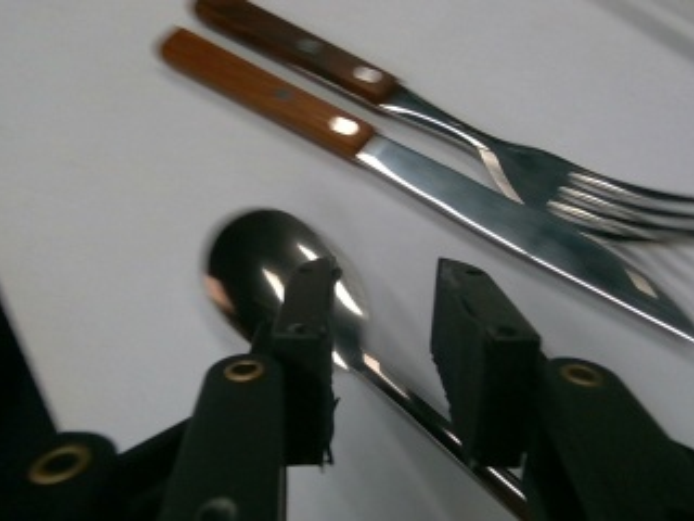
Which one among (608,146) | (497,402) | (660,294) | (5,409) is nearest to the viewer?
(497,402)

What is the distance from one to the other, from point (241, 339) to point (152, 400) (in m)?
0.033

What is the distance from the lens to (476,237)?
14.1cm

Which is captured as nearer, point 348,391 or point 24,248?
point 348,391

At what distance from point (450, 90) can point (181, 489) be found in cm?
15.5

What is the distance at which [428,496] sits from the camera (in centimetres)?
11.3

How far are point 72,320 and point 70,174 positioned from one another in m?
0.058

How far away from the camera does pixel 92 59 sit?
19.5 centimetres

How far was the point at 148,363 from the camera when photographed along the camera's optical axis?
135 mm

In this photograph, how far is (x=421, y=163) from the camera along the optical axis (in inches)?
5.90

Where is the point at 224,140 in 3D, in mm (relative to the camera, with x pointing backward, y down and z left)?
(-168, -43, 44)

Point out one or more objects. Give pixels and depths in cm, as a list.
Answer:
- spoon [261,268]: 12.4 cm
- fork [484,135]: 15.2 cm
- knife [443,185]: 14.6 cm

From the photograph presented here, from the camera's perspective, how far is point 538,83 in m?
0.164

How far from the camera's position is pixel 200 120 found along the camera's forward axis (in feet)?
0.567

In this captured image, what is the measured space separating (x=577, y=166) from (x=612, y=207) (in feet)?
0.054

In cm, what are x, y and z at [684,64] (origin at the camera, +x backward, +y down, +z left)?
(-16.1, -6.7, -11.5)

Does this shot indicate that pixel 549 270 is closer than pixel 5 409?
Yes

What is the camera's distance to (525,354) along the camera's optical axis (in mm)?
71
